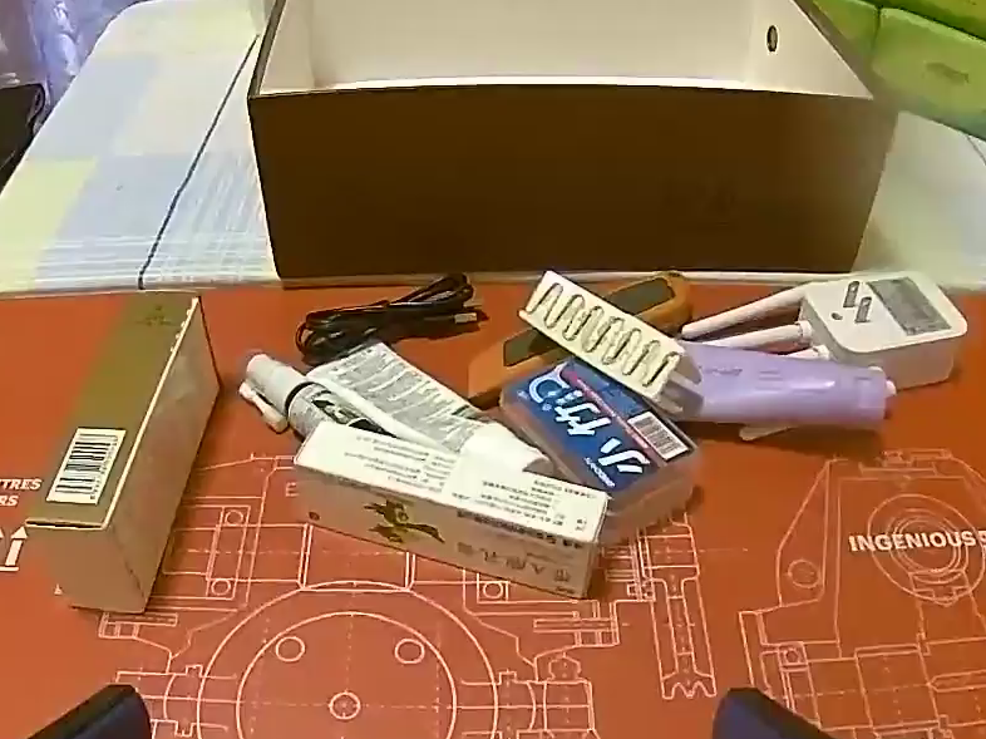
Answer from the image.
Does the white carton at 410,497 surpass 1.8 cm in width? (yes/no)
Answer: yes
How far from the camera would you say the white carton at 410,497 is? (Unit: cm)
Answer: About 36.9 cm.
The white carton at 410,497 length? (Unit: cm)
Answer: 12.6 cm, roughly.
